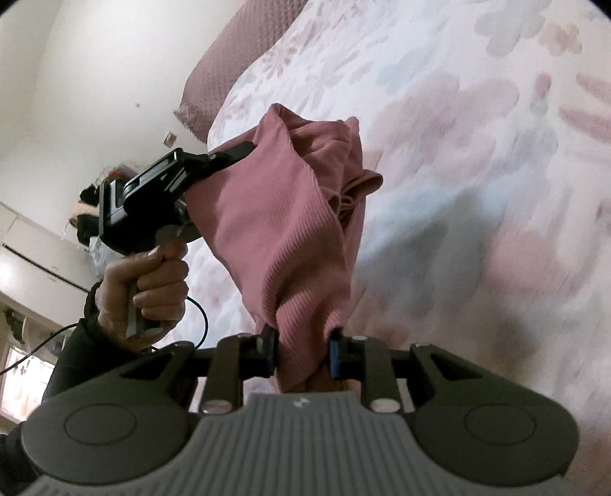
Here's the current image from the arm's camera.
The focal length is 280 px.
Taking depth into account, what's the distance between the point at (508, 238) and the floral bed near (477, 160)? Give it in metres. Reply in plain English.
Best guess: 0.11 m.
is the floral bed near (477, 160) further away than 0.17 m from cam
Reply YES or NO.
YES.
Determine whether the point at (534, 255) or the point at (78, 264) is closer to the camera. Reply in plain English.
The point at (534, 255) is closest.
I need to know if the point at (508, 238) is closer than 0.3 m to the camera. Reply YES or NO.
YES.
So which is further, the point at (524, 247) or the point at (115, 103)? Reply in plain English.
The point at (115, 103) sits farther back.
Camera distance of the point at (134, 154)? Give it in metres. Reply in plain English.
2.76 m.
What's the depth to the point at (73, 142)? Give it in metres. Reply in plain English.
Around 2.36 m.
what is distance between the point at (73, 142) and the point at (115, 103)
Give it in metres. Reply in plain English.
My estimate is 0.81 m.
